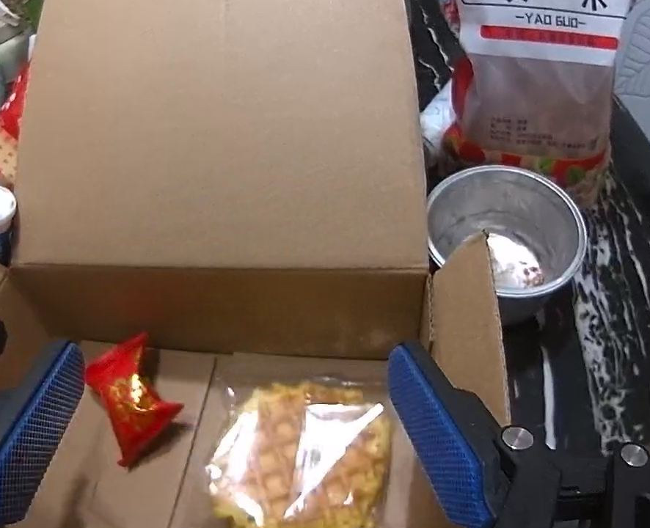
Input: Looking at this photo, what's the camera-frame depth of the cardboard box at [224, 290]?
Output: 21.3 cm
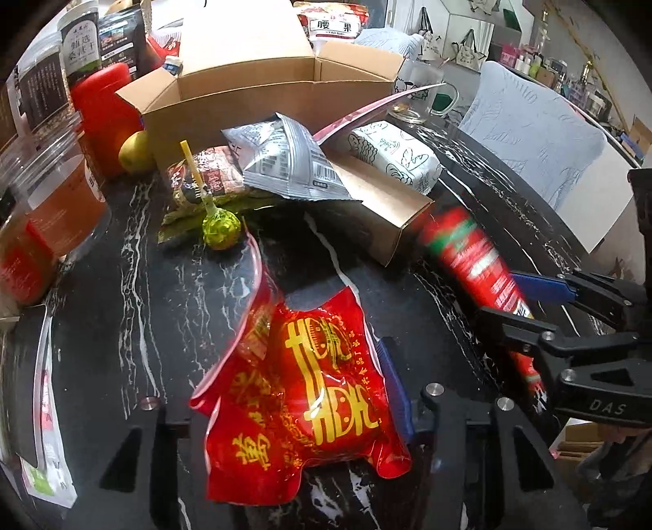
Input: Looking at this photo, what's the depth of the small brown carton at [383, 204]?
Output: 14.1 cm
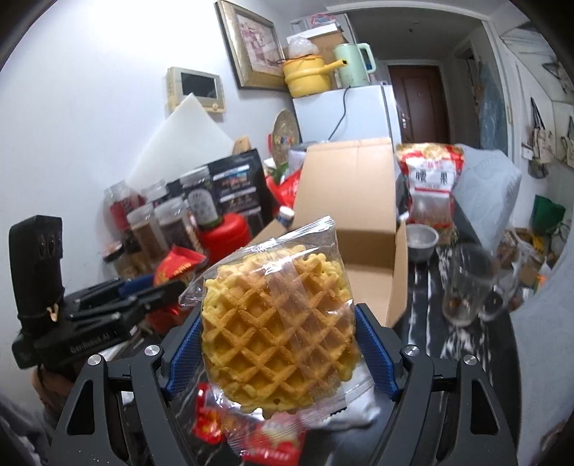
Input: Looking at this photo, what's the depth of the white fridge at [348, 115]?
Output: 88.2 cm
